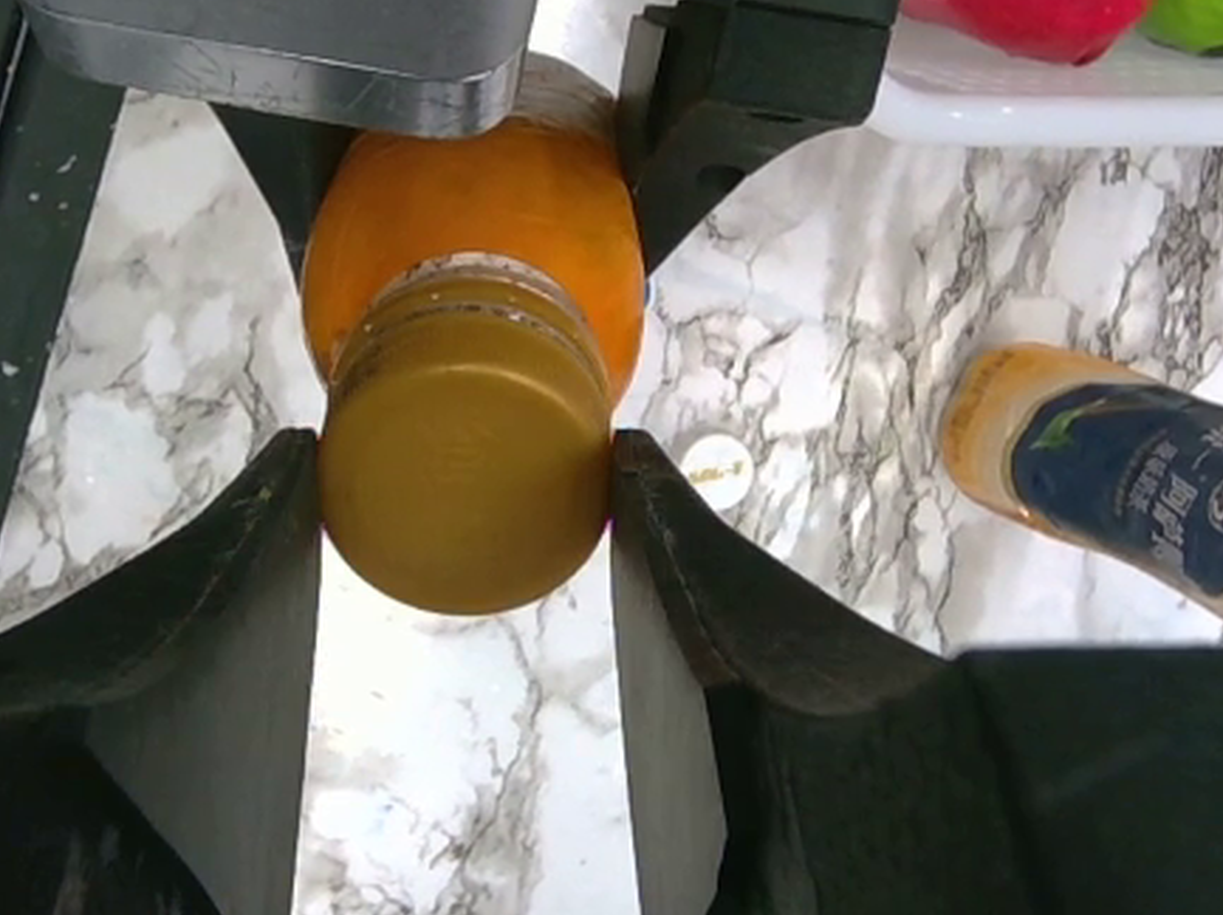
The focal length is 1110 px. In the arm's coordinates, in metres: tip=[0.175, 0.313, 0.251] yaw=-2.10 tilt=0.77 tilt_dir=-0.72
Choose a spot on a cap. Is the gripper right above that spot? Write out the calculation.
Cap: pixel (467, 396)
Where the gripper would land: (470, 457)
Error right in the picture ~ -0.002 m
Error up in the picture ~ 0.011 m
Picture right, in the arm's axes = (cos(yaw), sin(yaw)) = (cos(-2.10), sin(-2.10)) = (-0.505, -0.863)
Picture up, in the arm's axes = (-sin(yaw), cos(yaw)) = (0.863, -0.505)
Move = error right * picture right + error up * picture up = -0.002 * (-0.505, -0.863) + 0.011 * (0.863, -0.505) = (0.011, -0.004) m
New position = tip + move = (0.175, 0.313) + (0.011, -0.004) = (0.186, 0.309) m
Length of the move = sqrt(0.011**2 + (-0.004)**2) = 0.012 m
Lined up (within 0.02 m)? 0.012 < 0.02, so yes
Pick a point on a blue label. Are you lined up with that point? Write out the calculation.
Blue label: pixel (1170, 481)
Where the gripper would land: (470, 457)
Error right in the picture ~ 0.218 m
Error up in the picture ~ -0.048 m
Picture right, in the arm's axes = (cos(yaw), sin(yaw)) = (cos(-2.10), sin(-2.10)) = (-0.505, -0.863)
Picture up, in the arm's axes = (-sin(yaw), cos(yaw)) = (0.863, -0.505)
Move = error right * picture right + error up * picture up = 0.218 * (-0.505, -0.863) + (-0.048) * (0.863, -0.505) = (-0.152, -0.164) m
New position = tip + move = (0.175, 0.313) + (-0.152, -0.164) = (0.023, 0.149) m
Length of the move = sqrt((-0.152)**2 + (-0.164)**2) = 0.224 m
Lined up (within 0.02 m)? 0.224 >= 0.02, so no
